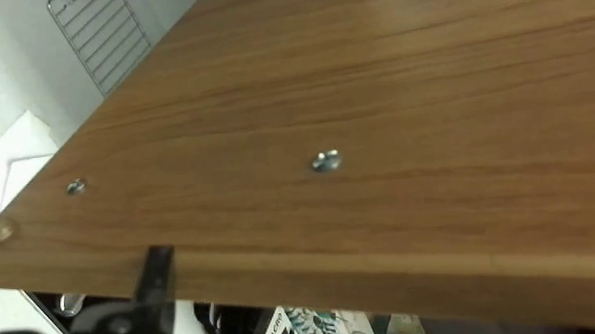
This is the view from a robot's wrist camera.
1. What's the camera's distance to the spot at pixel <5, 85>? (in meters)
~0.78 meters.
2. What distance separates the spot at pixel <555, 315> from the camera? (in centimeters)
~11 centimeters.
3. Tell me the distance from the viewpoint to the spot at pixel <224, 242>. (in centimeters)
~15 centimeters.
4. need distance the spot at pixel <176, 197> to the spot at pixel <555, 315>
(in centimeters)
~10 centimeters.
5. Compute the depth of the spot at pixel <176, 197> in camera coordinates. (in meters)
~0.17 meters.
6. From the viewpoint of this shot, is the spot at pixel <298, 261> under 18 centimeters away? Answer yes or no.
Yes.
